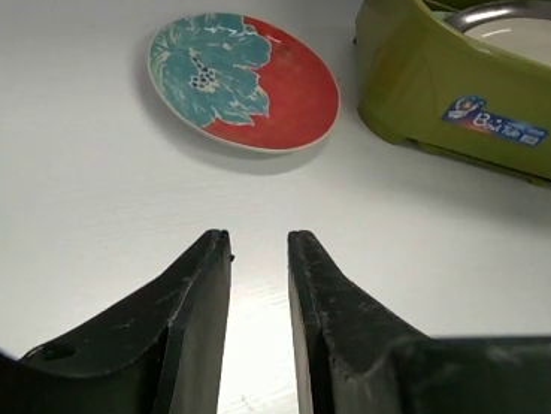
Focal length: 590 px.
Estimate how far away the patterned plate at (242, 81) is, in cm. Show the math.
True size ≈ 21.0 cm
Edge pixels: (154, 37), (331, 125)
Size in pixels = √((331 − 154)² + (125 − 37)²) = 198 px
Distance from the camera = focal length × true size ÷ size in pixels = 590 × 21.0 ÷ 198 = 62.6 cm
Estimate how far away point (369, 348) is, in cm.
7.4
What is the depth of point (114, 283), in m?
0.45
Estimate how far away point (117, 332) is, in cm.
8.2
